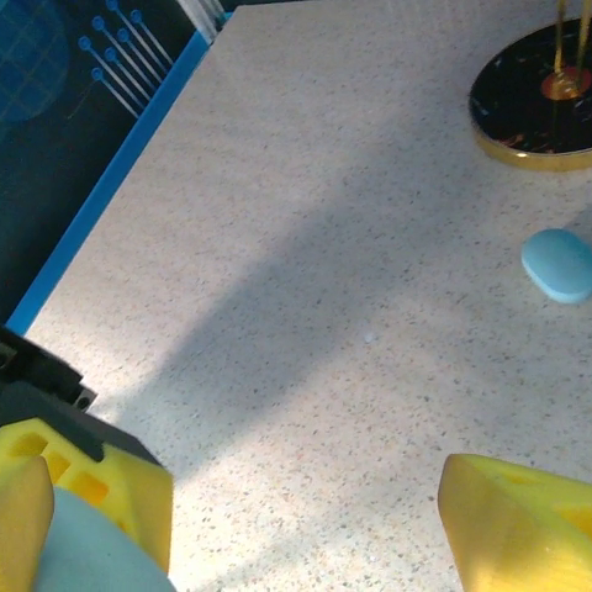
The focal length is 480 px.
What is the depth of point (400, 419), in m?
0.387
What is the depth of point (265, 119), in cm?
62.1
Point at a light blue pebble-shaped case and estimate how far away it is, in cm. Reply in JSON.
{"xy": [560, 262], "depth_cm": 35.1}
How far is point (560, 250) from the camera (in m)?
0.354
